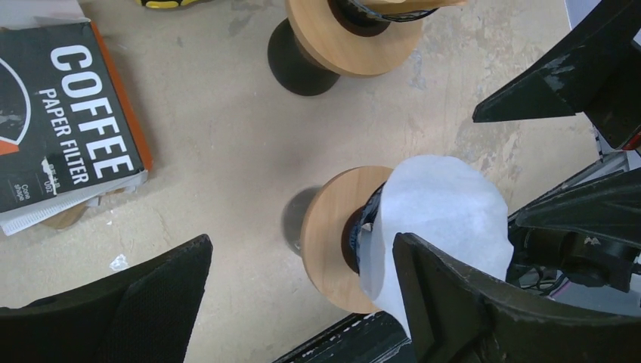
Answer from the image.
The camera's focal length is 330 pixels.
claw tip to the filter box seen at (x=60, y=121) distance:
24.3 cm
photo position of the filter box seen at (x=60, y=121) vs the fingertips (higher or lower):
higher
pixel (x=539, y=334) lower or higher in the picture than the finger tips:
lower
